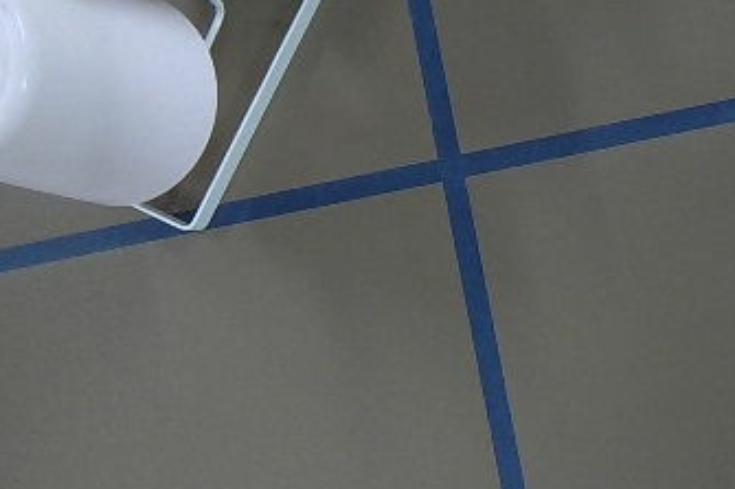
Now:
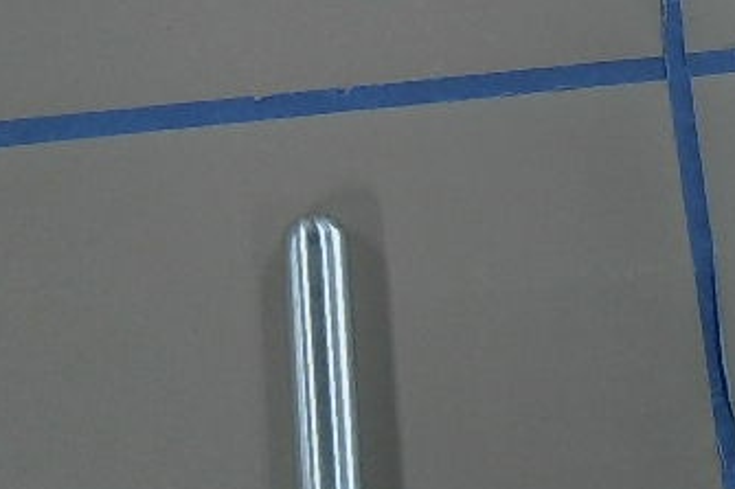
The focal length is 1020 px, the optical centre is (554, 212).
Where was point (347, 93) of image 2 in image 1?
out of view
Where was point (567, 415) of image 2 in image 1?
out of view
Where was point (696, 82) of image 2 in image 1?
out of view
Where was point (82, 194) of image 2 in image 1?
out of view
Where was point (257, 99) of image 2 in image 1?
out of view
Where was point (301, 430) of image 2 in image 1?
out of view
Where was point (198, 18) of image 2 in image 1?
out of view
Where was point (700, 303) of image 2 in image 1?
out of view
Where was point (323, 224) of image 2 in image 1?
out of view
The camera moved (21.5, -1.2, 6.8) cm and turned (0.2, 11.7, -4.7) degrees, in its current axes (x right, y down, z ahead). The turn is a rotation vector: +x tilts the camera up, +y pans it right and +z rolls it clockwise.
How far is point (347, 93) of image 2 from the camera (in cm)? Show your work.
In image 1: out of view, so can't triangulate
Depth by eye ≈ 39.7 cm
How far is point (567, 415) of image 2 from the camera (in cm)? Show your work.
In image 1: out of view, so can't triangulate
Depth by eye ≈ 40.1 cm
